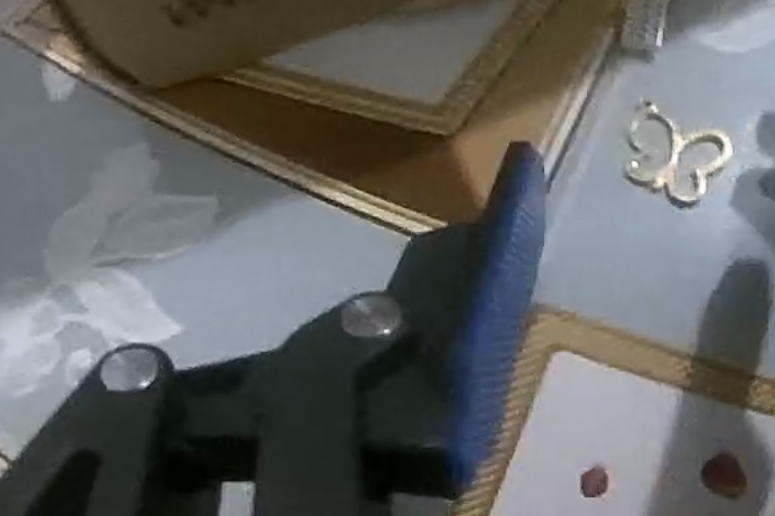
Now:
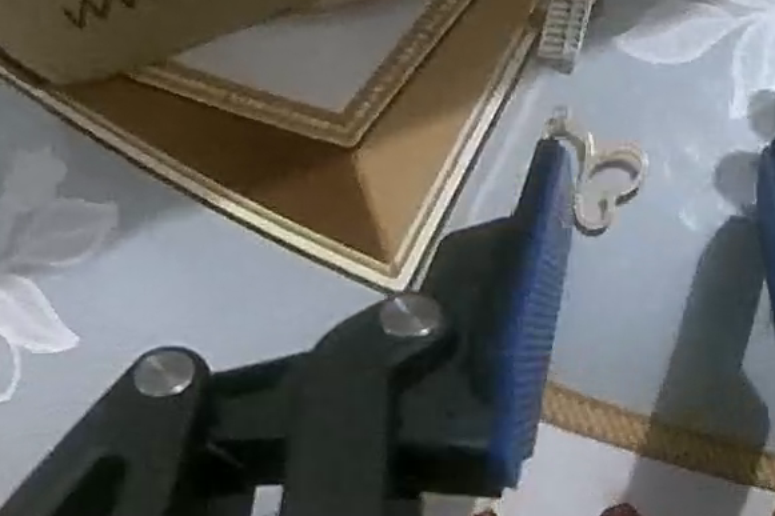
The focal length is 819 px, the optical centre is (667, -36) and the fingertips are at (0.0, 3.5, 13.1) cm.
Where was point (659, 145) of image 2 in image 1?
[739, 124]
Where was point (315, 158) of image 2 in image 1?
[414, 146]
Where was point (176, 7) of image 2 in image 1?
[274, 8]
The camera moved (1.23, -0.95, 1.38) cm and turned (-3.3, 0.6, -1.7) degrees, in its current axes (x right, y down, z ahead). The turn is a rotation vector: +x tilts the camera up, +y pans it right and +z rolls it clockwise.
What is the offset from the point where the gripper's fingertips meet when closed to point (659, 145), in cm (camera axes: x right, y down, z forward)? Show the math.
Same point in image 1: (739, 124)
Lens distortion: small
With the camera's turn undone = (739, 124) rotated by (3.3, -0.6, 1.7) degrees = (726, 77)
Shift in y = 77 − 145 = -68 px
Pixels from centre = 77 − (-36) = 113 px
Depth = (focal length × move down − pixels from centre × move ahead) / shift = (819 × (-0.95) − 113 × 1.38) / (-68) = (-778.05 − 155.94) / (-68) = -933.99 / (-68) = 13.7 cm
Right of the camera = (x − centre x) × depth / focal length = (659 − 667) × 13.7 / 819 = -0.1 cm
Down from the camera = (y − centre y) × depth / focal length = (145 − (-36)) × 13.7 / 819 = 3.0 cm
Offset = (right, down, depth) − fingertips = (-0.1, 3.0, 13.7) − (0.0, 3.5, 13.1) = (-0.1, -0.5, 0.6) cm
If I closed now, would that point be between the fingertips? maybe
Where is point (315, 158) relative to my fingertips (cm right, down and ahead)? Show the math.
Same point in image 1: (414, 146)
Lens distortion: too large to triangulate
Depth ≈ 12.8 cm
Right of the camera ≈ -6.0 cm
Down from the camera ≈ 3.3 cm
Offset = (right, down, depth) − fingertips = (-6.0, 3.3, 12.8) − (0.0, 3.5, 13.1) = (-6.0, -0.2, -0.3) cm
If I closed now, would that point be between the fingertips? no
